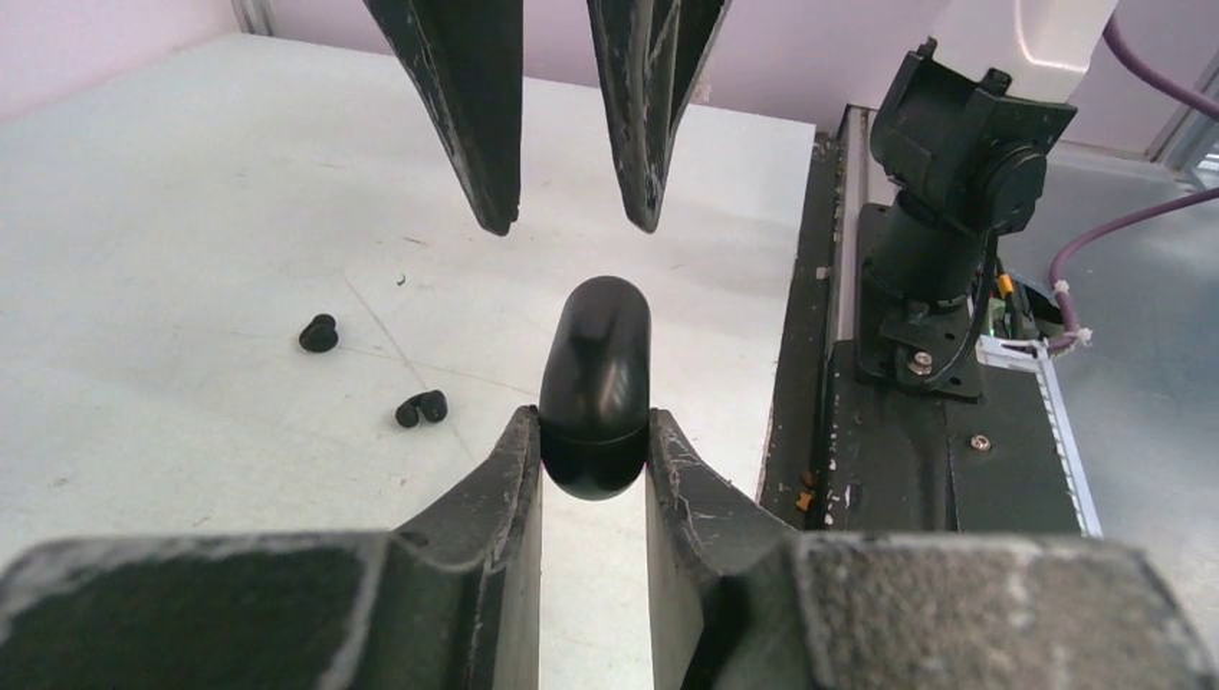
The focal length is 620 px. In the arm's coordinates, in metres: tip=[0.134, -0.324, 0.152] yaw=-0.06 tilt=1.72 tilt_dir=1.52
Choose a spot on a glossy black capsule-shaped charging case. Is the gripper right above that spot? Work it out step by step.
Glossy black capsule-shaped charging case: at (597, 377)
Where the gripper would land: (603, 419)
Gap right in the image ~ -0.002 m
Gap up in the image ~ -0.005 m (as if seen from straight overhead; perspective puts the point's pixel above the landing spot)
Image right, in the arm's axes = (cos(yaw), sin(yaw)) = (cos(-0.06), sin(-0.06)) = (0.998, -0.060)
Image up, in the arm's axes = (-sin(yaw), cos(yaw)) = (0.060, 0.998)
Move = gap right * image right + gap up * image up = -0.002 * (0.998, -0.060) + (-0.005) * (0.060, 0.998) = (-0.002, -0.005) m
Target = tip + move = (0.134, -0.324) + (-0.002, -0.005) = (0.132, -0.329) m
Length of the move = sqrt((-0.002)**2 + (-0.005)**2) = 0.005 m
Lined up (within 0.02 m)? 0.005 < 0.02, so yes
